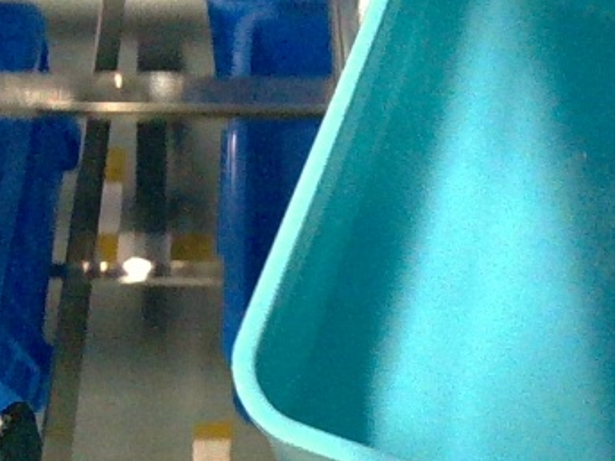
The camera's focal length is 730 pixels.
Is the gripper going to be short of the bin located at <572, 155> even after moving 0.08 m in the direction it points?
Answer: Yes.
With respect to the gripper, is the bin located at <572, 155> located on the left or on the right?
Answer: That's right.
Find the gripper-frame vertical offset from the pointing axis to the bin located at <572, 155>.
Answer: Move the gripper 0.035 m down.
